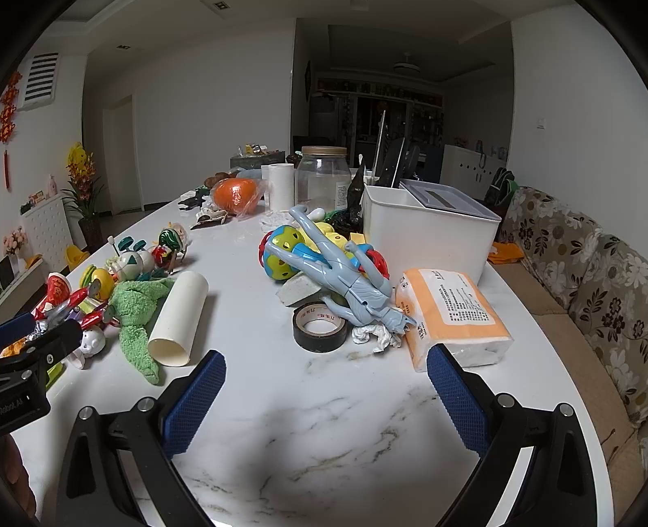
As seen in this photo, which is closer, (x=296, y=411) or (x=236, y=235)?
(x=296, y=411)

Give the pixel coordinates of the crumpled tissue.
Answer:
(375, 336)

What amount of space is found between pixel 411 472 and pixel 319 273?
17.4 cm

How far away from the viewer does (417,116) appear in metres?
4.81

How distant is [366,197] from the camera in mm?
300

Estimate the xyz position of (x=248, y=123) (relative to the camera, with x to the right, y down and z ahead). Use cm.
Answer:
(-90.7, -170.3, 258.9)

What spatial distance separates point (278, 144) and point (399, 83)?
153.72 inches

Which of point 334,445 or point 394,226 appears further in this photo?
point 394,226

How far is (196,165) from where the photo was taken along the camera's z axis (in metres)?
2.81

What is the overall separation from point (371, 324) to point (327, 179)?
0.35 m

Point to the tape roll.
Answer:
(320, 326)

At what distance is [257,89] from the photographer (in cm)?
237.5

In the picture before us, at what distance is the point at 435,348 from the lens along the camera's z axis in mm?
101

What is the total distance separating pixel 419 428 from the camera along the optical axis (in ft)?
0.47

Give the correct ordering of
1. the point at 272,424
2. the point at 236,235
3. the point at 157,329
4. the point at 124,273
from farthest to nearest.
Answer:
1. the point at 236,235
2. the point at 124,273
3. the point at 157,329
4. the point at 272,424

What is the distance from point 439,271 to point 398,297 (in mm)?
52

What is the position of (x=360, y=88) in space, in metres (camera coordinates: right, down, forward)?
(0.788, -3.961, 4.592)

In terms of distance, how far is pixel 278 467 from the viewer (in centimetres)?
11.7

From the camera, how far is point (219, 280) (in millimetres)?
302
